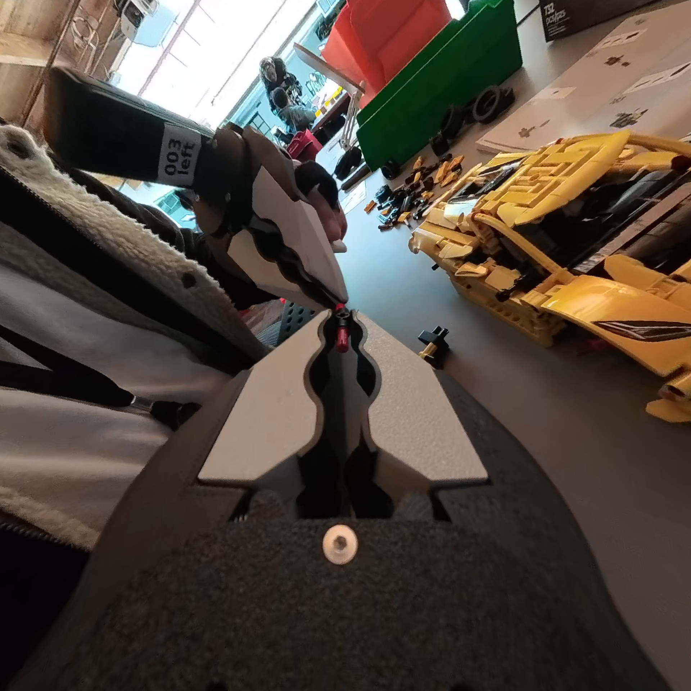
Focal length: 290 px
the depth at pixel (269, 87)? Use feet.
10 feet

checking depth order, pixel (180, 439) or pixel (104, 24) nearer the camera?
pixel (180, 439)

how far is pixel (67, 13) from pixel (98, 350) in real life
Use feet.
19 feet

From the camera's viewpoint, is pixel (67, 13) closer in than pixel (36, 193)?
nope

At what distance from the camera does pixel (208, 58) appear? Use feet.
15 feet

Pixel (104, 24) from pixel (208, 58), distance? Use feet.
5 feet

